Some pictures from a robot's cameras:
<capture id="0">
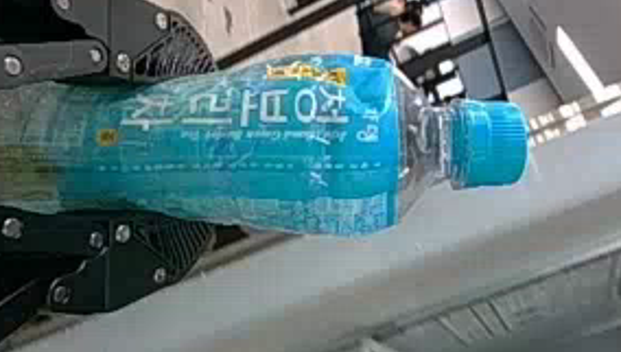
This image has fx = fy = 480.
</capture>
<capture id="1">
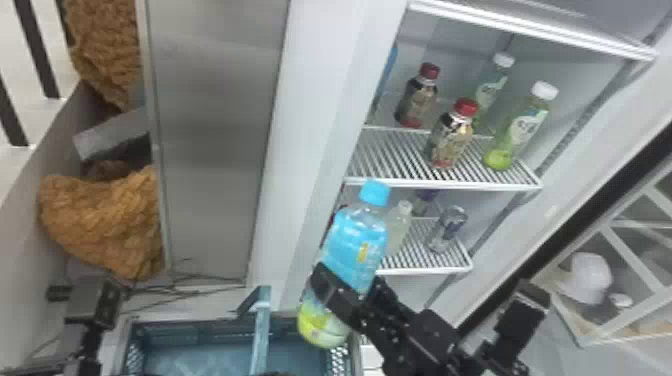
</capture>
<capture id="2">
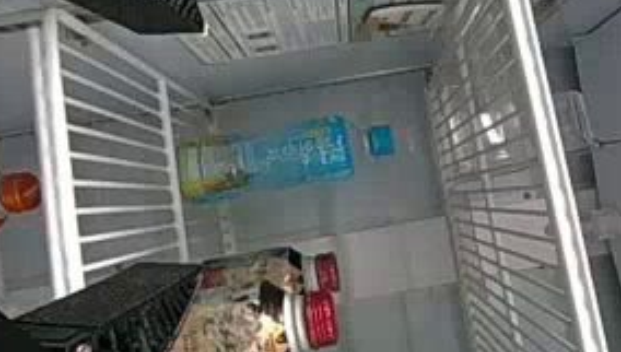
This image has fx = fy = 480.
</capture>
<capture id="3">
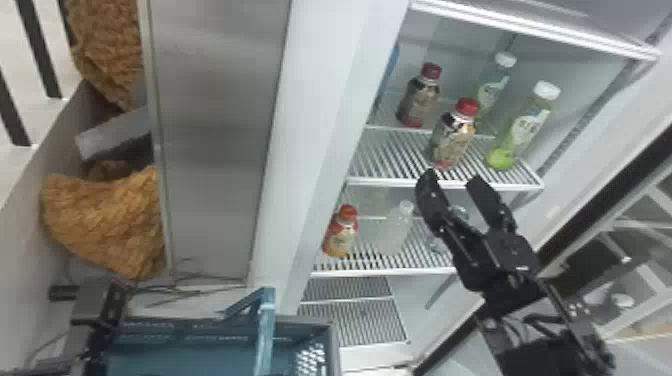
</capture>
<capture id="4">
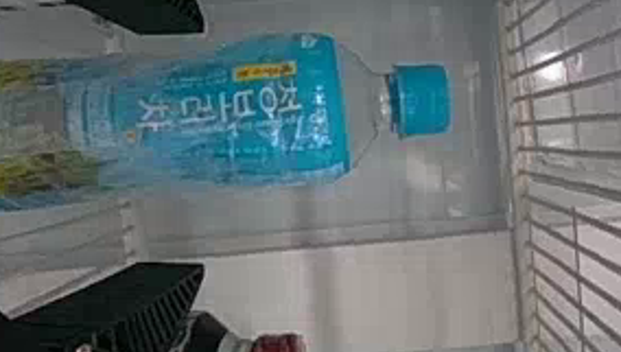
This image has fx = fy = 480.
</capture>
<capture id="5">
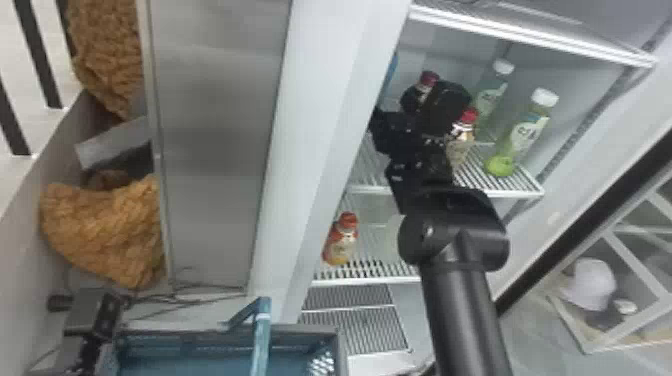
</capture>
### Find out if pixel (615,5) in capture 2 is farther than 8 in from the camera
Yes

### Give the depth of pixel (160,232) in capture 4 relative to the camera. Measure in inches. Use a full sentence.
The depth at pixel (160,232) in capture 4 is 14.9 in.

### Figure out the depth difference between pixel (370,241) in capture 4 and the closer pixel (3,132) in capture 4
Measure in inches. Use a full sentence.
Measured from the camera, pixel (370,241) in capture 4 sits behind pixel (3,132) in capture 4 by 6.4 in.

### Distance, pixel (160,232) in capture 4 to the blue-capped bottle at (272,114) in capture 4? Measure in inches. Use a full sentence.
distance from pixel (160,232) in capture 4 to the blue-capped bottle at (272,114) in capture 4 is roughly 9.2 in

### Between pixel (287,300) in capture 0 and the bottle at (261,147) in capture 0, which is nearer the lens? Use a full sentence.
Of the bottle at (261,147) in capture 0 and pixel (287,300) in capture 0, nearest the camera position is the bottle at (261,147) in capture 0.

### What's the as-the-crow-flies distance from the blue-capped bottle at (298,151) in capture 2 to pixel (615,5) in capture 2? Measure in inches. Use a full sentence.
From the blue-capped bottle at (298,151) in capture 2 to pixel (615,5) in capture 2 it is 14.3 in.

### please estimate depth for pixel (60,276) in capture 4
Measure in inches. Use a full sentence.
The depth of pixel (60,276) in capture 4 is 12.3 in.

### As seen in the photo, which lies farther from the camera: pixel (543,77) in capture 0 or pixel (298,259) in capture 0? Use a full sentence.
Of pixel (543,77) in capture 0 and pixel (298,259) in capture 0, the one farther from the camera is pixel (543,77) in capture 0.

